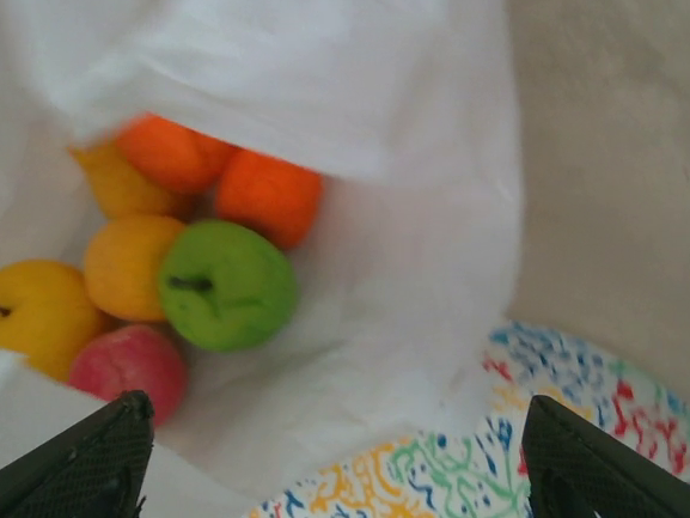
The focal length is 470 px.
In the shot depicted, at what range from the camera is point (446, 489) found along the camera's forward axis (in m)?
0.221

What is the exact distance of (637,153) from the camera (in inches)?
10.34

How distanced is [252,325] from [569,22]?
0.915 ft

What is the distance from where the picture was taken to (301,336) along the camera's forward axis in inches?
10.83

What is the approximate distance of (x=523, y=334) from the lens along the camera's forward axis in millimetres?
232

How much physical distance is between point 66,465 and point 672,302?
0.846 feet

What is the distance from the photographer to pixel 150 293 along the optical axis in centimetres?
25.1

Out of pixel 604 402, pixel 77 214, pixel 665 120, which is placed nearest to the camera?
pixel 604 402

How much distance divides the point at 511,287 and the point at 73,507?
0.226m

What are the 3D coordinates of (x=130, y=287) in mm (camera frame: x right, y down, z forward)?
(-115, 15, 249)

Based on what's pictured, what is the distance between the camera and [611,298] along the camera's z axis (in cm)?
23.8

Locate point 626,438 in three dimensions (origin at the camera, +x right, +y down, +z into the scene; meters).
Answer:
(0.124, 0.079, 0.209)

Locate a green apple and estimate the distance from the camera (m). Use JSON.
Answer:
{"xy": [224, 282], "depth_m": 0.228}

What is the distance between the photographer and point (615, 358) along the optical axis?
0.216m

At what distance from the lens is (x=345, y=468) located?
236 mm

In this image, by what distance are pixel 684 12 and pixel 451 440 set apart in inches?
11.36

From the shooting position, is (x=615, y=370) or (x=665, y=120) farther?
(x=665, y=120)
